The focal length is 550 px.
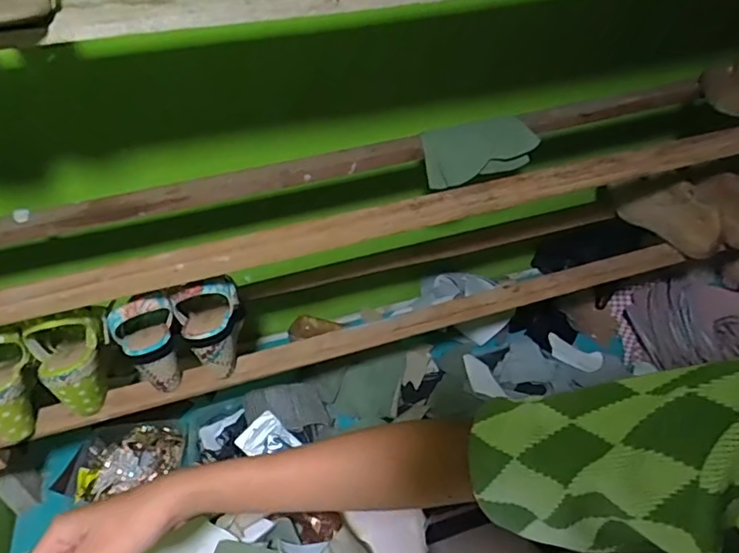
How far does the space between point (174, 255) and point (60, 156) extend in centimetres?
38.4

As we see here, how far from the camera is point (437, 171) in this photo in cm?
82.3

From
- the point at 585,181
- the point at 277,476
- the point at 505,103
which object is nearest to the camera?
the point at 277,476

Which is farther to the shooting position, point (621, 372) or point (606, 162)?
point (621, 372)

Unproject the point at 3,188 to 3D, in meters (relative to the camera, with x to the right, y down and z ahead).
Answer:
(-0.570, -0.138, 0.849)

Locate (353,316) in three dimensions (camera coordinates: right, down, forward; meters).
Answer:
(-0.035, 0.088, 1.208)

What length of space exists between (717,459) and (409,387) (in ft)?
2.498

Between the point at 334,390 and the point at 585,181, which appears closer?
the point at 585,181

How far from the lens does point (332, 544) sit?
54.9 cm

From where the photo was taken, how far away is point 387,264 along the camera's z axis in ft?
3.127

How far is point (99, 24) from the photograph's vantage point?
1.513 ft

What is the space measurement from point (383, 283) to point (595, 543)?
82.6cm

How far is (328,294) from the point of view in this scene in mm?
1149

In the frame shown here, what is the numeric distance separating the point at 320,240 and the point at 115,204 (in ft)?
0.970

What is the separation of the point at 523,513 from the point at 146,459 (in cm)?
67.2

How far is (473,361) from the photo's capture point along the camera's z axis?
1017mm

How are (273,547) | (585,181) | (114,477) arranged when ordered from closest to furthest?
(273,547), (585,181), (114,477)

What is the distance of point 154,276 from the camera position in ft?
2.039

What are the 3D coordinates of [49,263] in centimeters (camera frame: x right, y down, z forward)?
(-55.8, -2.2, 94.8)

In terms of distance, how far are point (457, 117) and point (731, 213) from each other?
20.26 inches

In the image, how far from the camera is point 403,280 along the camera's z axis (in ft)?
3.831

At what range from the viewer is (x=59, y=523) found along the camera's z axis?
0.388 metres

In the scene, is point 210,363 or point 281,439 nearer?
point 210,363
